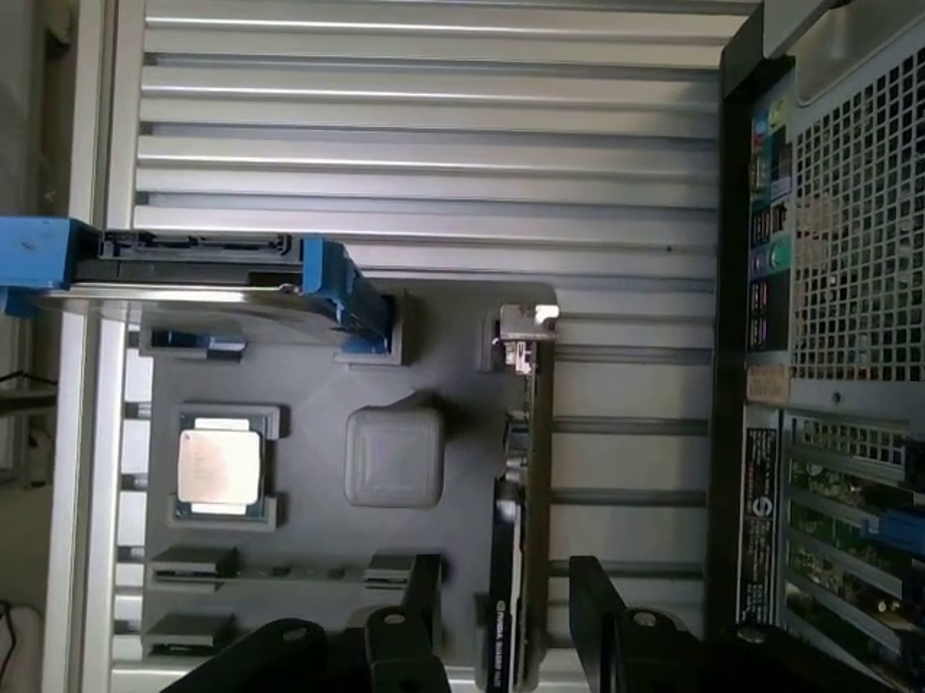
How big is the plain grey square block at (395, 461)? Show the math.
Physical size ≈ 3.0 cm
Edge pixels: (395, 403), (395, 507)
Size in the image = 507 - 403 = 104 px
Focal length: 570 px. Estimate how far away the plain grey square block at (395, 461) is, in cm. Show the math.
Depth = focal length * physical size / size in the image = 570 * 3.0 / 104 = 16.4 cm
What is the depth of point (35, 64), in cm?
106.9
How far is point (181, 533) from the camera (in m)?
0.296
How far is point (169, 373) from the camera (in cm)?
30.4
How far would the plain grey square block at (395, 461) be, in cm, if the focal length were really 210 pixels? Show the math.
Depth = focal length * physical size / size in the image = 210 * 3.0 / 104 = 6.1 cm
